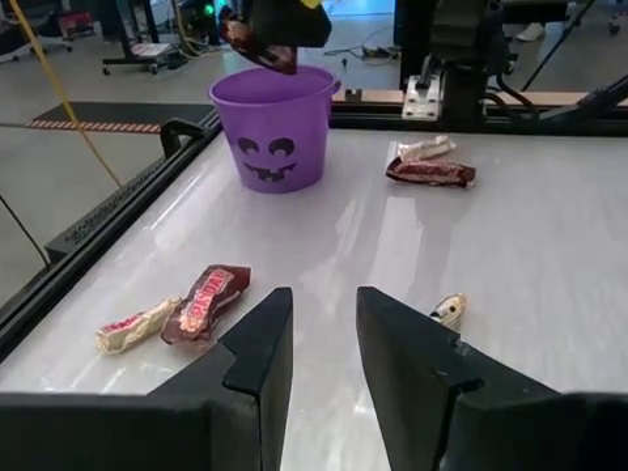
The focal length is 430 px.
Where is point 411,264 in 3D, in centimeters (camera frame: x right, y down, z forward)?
(9.0, 2.8, 40.3)

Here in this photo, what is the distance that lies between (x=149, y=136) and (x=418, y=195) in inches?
120.34

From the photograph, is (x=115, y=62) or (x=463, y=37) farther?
(x=115, y=62)

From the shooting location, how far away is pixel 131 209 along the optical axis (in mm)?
487

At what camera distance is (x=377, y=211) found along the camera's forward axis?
1.568 ft

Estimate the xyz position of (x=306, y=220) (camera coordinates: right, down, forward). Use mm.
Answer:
(-9, -17, 472)

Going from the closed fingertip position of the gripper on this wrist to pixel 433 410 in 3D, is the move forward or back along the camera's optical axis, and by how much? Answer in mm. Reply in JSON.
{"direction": "back", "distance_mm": 44}

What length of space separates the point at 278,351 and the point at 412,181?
0.467 metres

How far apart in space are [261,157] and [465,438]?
1.474 feet

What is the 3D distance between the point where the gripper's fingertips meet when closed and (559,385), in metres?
0.262

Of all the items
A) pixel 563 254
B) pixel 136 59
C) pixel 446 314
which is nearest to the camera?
pixel 446 314

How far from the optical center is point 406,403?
7.6 centimetres

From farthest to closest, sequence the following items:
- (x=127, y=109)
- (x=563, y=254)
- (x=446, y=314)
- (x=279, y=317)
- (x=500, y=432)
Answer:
(x=127, y=109)
(x=563, y=254)
(x=446, y=314)
(x=279, y=317)
(x=500, y=432)

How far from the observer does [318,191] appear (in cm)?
51.9

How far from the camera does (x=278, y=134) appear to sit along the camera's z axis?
0.462 m

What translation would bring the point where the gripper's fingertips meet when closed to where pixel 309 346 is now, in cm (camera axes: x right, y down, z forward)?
(-0.7, 6.7, 22.4)

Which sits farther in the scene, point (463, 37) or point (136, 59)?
point (136, 59)

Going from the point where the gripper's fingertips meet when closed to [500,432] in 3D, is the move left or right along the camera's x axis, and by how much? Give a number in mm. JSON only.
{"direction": "right", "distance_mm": 18}

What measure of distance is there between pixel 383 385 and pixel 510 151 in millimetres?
559

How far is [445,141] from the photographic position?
0.569 meters

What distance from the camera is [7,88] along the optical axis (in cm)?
451.6

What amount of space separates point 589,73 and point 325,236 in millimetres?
3589

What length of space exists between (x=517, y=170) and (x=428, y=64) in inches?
10.02

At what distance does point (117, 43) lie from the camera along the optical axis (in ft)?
17.347

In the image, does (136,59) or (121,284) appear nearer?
(121,284)

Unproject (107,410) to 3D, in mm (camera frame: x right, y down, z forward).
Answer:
(-17, 14, 33)

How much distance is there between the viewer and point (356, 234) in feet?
1.459
